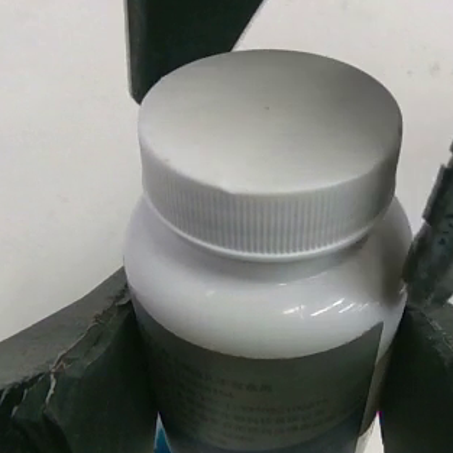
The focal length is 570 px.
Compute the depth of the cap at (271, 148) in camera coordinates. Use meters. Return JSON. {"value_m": 0.076}
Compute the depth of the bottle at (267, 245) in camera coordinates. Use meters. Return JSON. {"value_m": 0.076}
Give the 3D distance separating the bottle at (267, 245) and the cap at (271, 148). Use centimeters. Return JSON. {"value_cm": 1.3}
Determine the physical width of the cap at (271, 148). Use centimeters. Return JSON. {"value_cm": 3.6}
